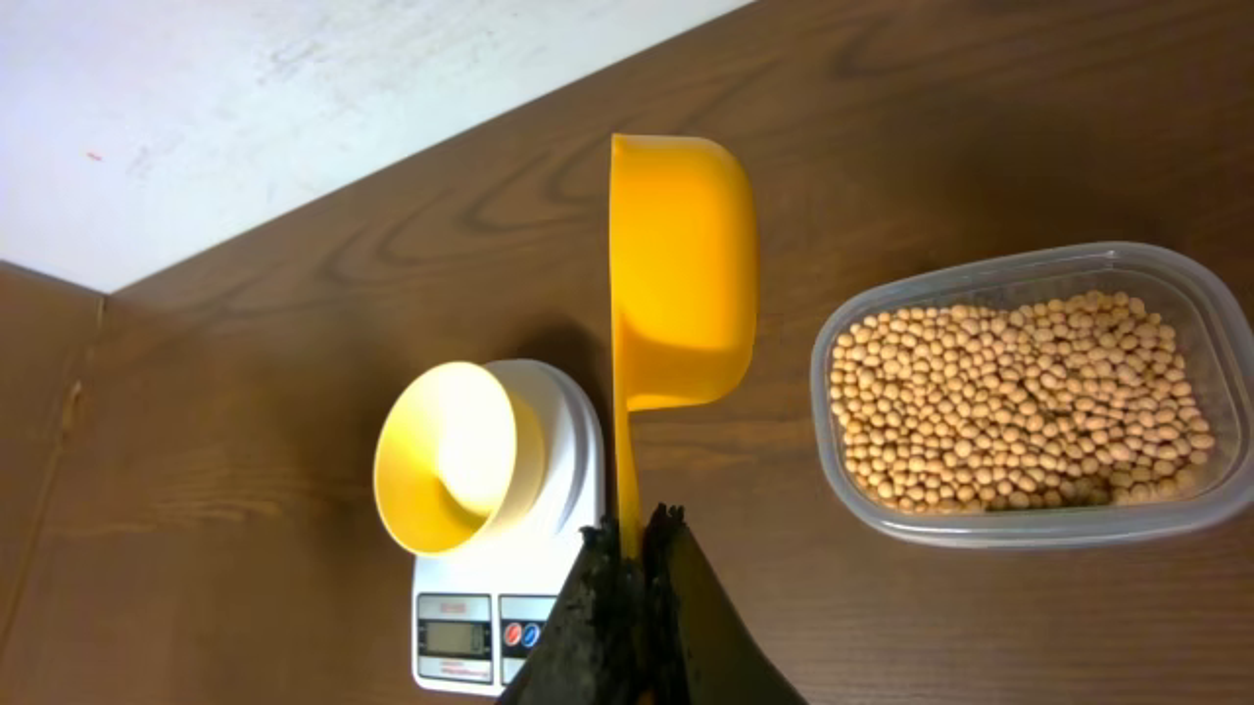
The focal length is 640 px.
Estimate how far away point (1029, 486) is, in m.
0.259
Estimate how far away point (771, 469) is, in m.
0.374
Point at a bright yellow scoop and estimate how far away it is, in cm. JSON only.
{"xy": [694, 316], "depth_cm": 10.7}
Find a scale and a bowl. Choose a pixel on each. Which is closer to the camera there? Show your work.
Scale: pixel (484, 590), depth: about 42.0 cm
Bowl: pixel (1015, 281), depth: about 27.9 cm
Compare the depths: 27.9 < 42.0
Closer: bowl
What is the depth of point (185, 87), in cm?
56.0
